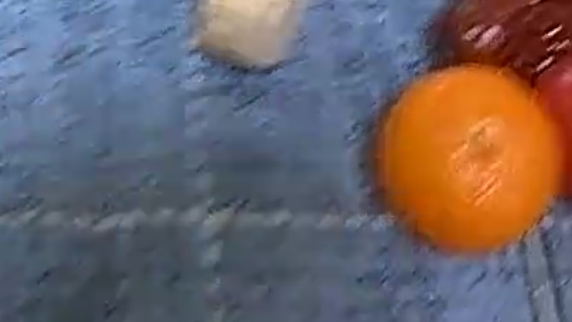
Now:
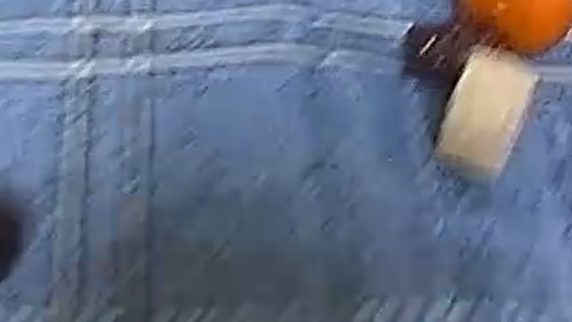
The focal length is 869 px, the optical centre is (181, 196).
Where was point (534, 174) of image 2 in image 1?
[321, 67]
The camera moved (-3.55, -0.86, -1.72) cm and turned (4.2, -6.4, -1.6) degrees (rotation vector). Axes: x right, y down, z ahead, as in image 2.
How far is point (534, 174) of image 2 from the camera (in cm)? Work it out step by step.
In image 1: (321, 67)
Lens distortion: too large to triangulate
Depth ≈ 20.4 cm
